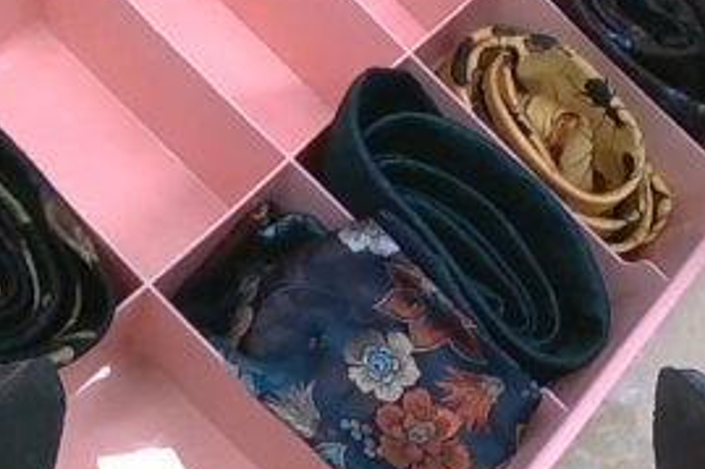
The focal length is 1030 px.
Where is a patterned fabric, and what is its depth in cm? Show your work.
Location: (336, 331)
Edge pixels: (293, 427), (434, 287)
Size in pixels = √((434 − 293)² + (427 − 287)²) = 199 px
True size ≈ 5.7 cm
Distance = focal length × true size ÷ size in pixels = 1030 × 5.7 ÷ 199 = 29.5 cm
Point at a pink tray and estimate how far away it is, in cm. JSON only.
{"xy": [134, 9], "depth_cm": 33.1}
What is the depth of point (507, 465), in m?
0.294
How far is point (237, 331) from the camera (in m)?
0.305
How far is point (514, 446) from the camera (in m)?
0.297
